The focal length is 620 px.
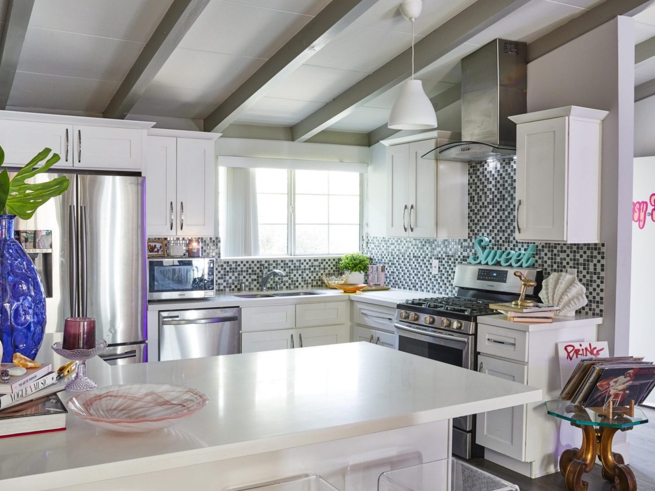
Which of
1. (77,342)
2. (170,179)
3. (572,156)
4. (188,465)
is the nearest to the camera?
(188,465)

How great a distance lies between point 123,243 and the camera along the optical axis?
4232 mm

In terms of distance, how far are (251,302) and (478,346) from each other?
1824 mm

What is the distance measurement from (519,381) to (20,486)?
310 centimetres

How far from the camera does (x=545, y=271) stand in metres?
4.37

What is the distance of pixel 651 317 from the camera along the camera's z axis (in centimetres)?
527

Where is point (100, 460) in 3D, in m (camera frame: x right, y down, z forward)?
(-0.50, 0.47, 1.34)

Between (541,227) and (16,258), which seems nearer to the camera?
(16,258)

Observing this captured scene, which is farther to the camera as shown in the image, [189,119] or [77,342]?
[189,119]

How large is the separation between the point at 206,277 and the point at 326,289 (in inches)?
52.4

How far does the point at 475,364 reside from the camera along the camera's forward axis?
13.3ft

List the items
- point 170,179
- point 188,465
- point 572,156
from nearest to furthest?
point 188,465, point 572,156, point 170,179

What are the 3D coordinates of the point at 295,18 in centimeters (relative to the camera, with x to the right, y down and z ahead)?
(-20, -138, 377)

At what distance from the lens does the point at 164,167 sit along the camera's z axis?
15.5ft

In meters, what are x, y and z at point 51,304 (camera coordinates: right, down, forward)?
(-1.83, 0.39, 4.00)

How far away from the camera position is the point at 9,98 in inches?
175

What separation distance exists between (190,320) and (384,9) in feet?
8.49

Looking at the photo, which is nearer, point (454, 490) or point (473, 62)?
point (454, 490)

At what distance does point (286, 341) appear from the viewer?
5.07 meters

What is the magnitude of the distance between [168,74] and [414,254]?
2.66m

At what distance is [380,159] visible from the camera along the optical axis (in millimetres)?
5914

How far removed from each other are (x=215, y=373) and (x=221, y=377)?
0.08m

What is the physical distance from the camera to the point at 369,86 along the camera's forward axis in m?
4.77
